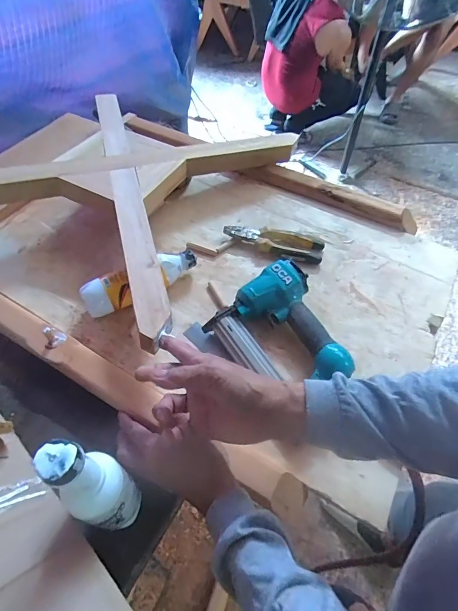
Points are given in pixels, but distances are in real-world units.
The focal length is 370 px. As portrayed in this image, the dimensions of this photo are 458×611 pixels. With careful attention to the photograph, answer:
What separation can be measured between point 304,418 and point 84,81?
1.170 m

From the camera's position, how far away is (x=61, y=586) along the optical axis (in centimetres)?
32.5

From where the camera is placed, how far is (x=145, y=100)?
1.345m

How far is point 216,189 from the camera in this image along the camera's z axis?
2.485 feet

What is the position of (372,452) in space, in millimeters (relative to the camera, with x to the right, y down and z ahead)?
(131, 135, 348)

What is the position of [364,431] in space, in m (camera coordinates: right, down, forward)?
(0.120, 0.111, 0.335)

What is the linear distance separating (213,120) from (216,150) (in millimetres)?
1628

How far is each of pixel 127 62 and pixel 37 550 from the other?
1.334 metres

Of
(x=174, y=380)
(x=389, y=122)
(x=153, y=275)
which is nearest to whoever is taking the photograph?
(x=174, y=380)

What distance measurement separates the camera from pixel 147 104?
4.469ft

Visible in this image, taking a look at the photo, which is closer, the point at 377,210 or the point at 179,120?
the point at 377,210

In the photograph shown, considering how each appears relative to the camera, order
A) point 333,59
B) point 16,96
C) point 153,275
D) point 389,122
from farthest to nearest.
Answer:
1. point 389,122
2. point 333,59
3. point 16,96
4. point 153,275

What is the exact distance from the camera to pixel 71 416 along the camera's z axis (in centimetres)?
51.1

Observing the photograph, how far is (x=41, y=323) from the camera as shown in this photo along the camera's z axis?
0.541 metres

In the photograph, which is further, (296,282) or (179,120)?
(179,120)

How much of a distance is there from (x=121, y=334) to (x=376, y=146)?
2126 mm

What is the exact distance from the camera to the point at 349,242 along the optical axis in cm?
67.1

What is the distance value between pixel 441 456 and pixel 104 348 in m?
0.433

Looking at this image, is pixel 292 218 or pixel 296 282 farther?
pixel 292 218

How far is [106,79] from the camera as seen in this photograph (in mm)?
1138

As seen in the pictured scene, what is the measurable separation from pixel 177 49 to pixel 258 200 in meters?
0.998

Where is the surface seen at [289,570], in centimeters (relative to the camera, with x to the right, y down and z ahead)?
(5.1, 22.4, 32.2)

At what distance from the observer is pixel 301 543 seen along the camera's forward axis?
1119 mm
